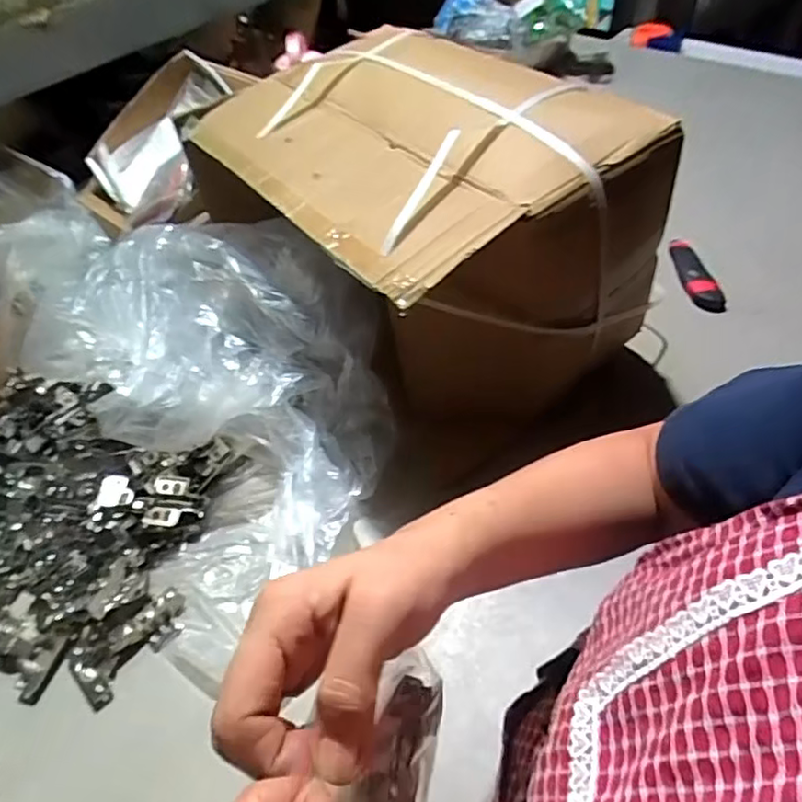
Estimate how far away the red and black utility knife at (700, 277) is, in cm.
83.2
